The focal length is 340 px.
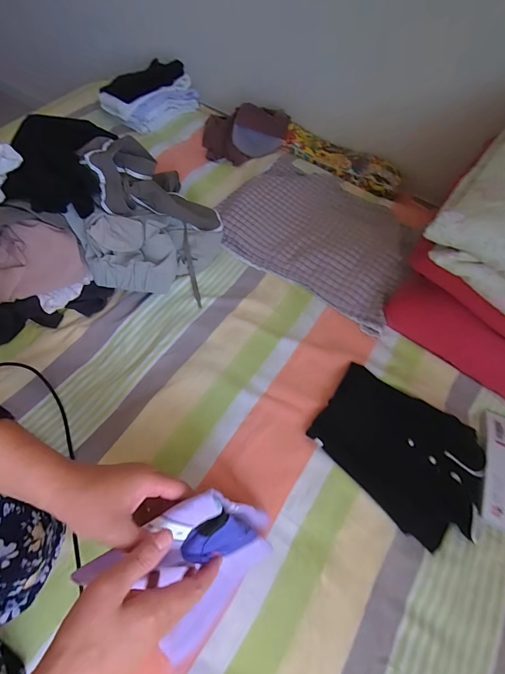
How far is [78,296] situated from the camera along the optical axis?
2.020 ft

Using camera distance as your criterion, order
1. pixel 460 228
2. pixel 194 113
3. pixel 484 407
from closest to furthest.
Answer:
1. pixel 460 228
2. pixel 484 407
3. pixel 194 113

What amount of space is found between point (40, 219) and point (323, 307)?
55.2 centimetres

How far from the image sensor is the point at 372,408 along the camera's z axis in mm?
566

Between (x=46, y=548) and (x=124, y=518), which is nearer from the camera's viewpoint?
(x=124, y=518)

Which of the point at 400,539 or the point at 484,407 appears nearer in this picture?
the point at 400,539

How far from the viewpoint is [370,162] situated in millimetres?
902

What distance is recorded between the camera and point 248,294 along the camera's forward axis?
67.7 cm

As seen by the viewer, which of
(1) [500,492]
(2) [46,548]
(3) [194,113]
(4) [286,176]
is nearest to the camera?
(2) [46,548]

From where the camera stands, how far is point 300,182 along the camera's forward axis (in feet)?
2.698

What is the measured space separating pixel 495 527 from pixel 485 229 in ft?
1.336

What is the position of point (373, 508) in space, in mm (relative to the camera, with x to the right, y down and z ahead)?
(166, 236, 515)

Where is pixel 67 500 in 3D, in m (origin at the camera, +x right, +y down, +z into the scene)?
(-0.168, 0.145, 0.309)

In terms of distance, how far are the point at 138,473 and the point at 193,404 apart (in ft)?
0.715

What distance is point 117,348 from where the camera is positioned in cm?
58.8

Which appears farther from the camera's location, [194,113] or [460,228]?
[194,113]

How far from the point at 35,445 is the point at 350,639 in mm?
426

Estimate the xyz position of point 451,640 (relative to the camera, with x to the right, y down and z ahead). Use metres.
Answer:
(0.234, 0.358, 0.460)

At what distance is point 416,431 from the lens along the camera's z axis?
0.558 m

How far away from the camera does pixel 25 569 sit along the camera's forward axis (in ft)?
1.252

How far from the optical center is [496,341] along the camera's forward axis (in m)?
0.587

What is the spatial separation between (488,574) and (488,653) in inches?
3.16

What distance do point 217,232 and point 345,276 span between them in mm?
279
